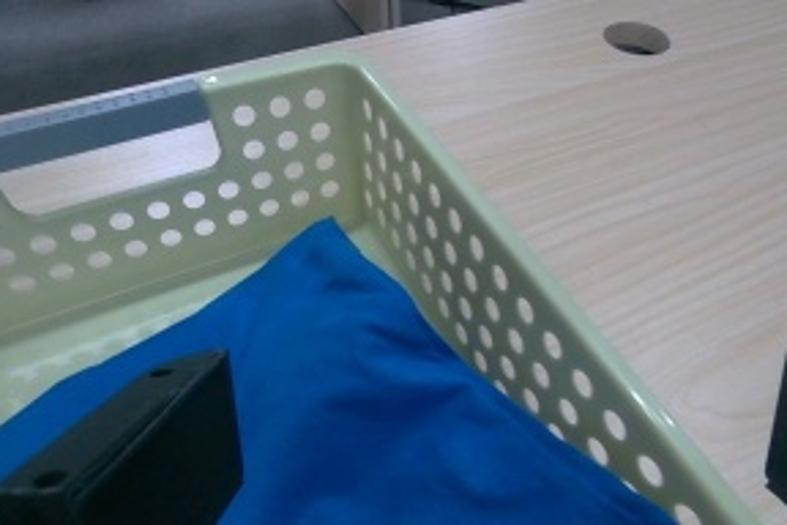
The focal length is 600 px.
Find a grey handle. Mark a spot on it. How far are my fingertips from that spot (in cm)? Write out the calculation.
Where the fingertips would meet: at (506, 367), depth ≈ 11.4 cm
Grey handle: at (97, 121), depth ≈ 21.5 cm
Forward = object depth - fingertip depth = 21.5 - 11.4 = 10.1 cm
Right of the fingertips ≈ -14.1 cm
Down from the fingertips ≈ -8.3 cm
Total distance = √(forward² + right² + down²) = √(10.1² + (-14.1)² + (-8.3)²) = 19.2 cm
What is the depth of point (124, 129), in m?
0.221
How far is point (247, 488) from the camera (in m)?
0.186
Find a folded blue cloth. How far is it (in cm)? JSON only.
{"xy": [411, 479], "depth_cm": 18.9}
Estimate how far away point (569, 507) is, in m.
0.163
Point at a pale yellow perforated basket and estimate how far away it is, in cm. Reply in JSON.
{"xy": [534, 340], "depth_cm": 18.5}
